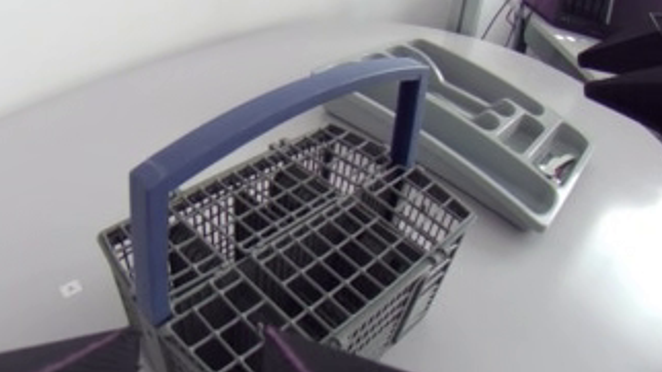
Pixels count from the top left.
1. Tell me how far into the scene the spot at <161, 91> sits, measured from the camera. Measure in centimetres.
approximately 65cm
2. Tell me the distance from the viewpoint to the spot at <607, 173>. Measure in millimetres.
approximately 648mm
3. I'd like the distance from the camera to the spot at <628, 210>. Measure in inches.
approximately 23in
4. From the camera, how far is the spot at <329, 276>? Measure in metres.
approximately 0.27m
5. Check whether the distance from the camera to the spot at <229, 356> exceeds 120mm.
yes
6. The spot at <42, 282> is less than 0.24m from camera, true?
no
